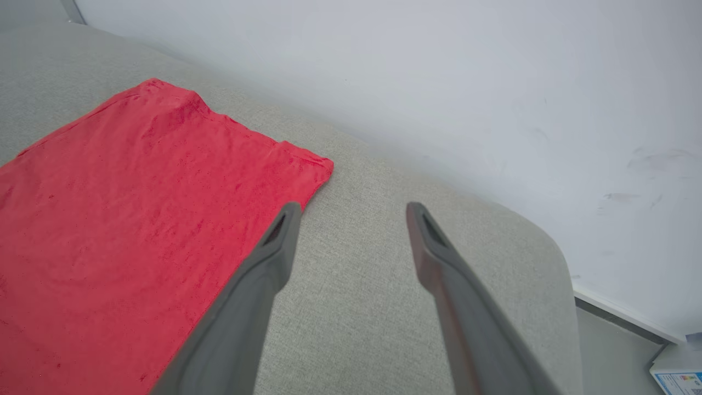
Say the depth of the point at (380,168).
17.0 in
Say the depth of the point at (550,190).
21.0 in
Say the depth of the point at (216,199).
12.8 in
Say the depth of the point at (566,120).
17.2 in
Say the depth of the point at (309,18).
19.4 in
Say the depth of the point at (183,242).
11.4 in
